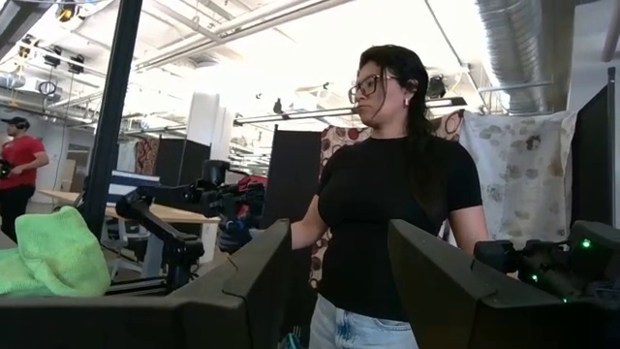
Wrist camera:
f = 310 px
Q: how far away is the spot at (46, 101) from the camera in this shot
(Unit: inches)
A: 178.5
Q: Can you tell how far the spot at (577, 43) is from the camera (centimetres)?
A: 259.1
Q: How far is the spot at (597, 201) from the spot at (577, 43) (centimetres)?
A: 208.7
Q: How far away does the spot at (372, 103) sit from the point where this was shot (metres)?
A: 0.766
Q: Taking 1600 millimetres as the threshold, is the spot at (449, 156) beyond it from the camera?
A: Nope.
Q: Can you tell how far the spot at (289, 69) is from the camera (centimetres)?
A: 442.4
